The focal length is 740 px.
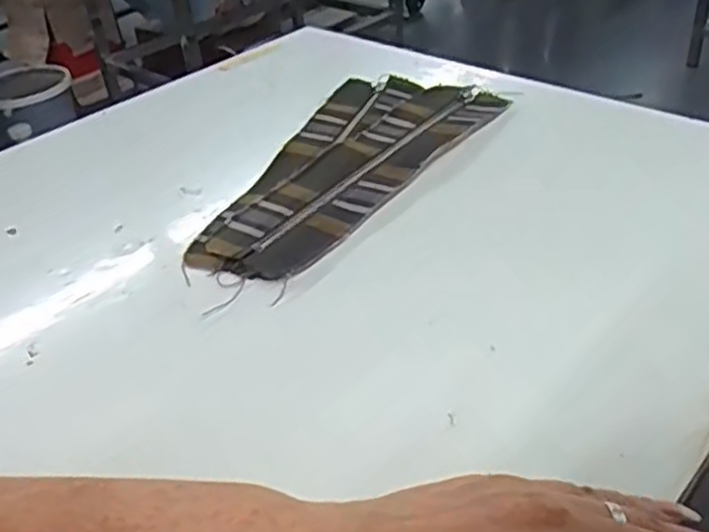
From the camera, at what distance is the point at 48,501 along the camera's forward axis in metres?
0.225

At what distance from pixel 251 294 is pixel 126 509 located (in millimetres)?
180

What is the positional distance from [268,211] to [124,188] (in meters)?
0.196

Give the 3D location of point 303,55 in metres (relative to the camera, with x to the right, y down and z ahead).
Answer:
(-0.046, -0.190, 0.664)

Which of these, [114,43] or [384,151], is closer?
[384,151]

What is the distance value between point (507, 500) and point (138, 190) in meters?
0.454

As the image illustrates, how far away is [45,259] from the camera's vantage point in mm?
523

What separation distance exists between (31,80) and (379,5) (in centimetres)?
101.3

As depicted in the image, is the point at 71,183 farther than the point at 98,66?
No

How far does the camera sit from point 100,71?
2183 mm

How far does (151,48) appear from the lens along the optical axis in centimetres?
218.9

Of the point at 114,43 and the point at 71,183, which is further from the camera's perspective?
the point at 114,43

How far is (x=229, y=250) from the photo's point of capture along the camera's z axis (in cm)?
42.1

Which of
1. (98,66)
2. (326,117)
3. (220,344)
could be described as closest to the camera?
(220,344)

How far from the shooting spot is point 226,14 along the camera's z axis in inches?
93.01

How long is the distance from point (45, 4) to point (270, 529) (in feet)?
7.283

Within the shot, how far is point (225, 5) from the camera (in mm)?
2390

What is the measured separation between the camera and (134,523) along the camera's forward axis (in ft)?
0.707

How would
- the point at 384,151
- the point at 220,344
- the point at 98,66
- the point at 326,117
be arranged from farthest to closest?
the point at 98,66 > the point at 326,117 > the point at 384,151 > the point at 220,344

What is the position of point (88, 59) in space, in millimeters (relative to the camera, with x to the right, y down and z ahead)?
(-787, -609, 2182)

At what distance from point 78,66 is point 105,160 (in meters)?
1.754

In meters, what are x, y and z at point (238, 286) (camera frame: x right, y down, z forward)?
(-0.062, 0.011, 0.395)

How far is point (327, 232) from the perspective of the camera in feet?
1.423
